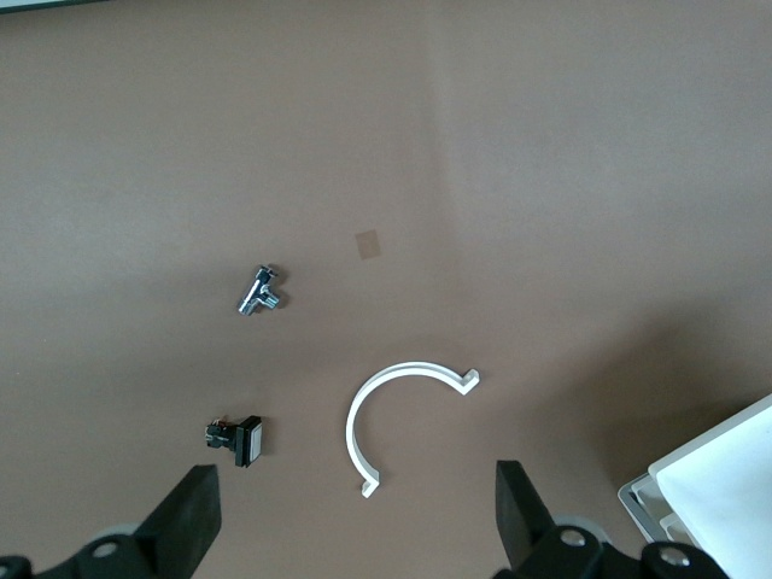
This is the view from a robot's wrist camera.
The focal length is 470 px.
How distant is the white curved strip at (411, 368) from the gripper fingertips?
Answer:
Something like 376 mm.
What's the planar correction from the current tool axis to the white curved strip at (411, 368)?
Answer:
Go 35 mm to the right and 55 mm down.
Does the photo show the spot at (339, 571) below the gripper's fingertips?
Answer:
Yes.
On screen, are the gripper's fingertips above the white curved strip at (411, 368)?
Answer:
No.
